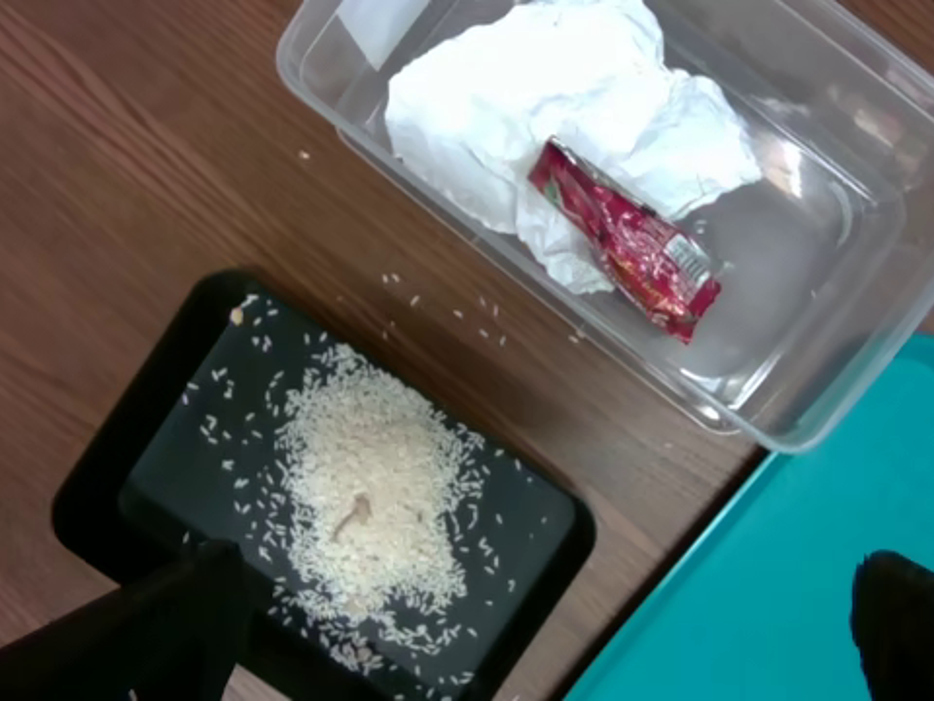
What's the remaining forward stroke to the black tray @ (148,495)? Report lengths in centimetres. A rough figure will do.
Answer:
24 cm from the fingertips.
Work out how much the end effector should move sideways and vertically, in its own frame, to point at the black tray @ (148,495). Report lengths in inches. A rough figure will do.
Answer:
Move the gripper 10 in left and 7 in down.
